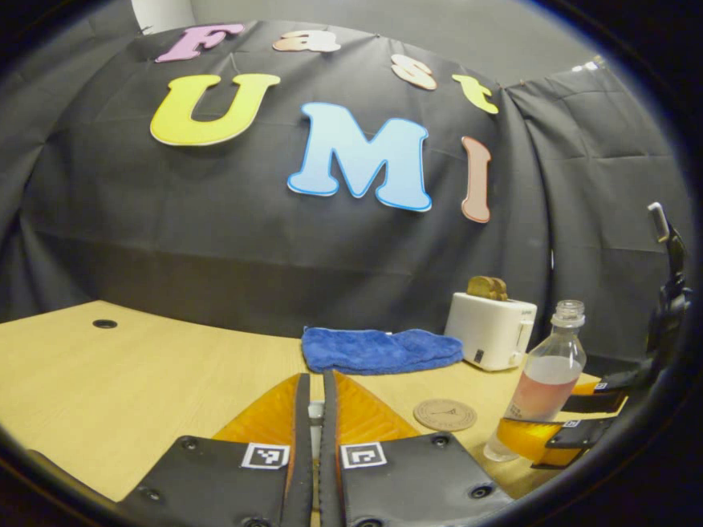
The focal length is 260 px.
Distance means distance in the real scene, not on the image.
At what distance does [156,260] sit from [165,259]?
2.6 centimetres

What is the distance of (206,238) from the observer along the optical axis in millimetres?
453

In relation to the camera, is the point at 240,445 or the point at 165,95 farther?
the point at 165,95

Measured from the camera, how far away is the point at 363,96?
1.680ft

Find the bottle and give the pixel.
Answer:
[546, 379]

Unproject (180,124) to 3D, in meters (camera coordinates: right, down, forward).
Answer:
(-0.381, -0.374, 0.413)

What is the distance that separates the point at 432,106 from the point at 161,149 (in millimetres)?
701

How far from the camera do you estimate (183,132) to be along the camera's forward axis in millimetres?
417

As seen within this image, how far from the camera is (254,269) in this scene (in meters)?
0.478

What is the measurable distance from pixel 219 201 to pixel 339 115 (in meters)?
0.348

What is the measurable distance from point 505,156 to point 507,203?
17.8cm

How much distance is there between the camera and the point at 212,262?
45.9cm

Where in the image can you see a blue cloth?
[379,350]

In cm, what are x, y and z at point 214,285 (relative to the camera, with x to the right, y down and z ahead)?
(-27.4, 5.1, 46.3)

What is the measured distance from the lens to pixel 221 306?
1.535 feet

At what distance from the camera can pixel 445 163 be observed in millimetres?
564

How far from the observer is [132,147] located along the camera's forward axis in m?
0.385

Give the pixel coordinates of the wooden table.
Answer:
[121,383]

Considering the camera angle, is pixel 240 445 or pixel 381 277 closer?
pixel 240 445

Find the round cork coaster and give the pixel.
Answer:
(445,413)
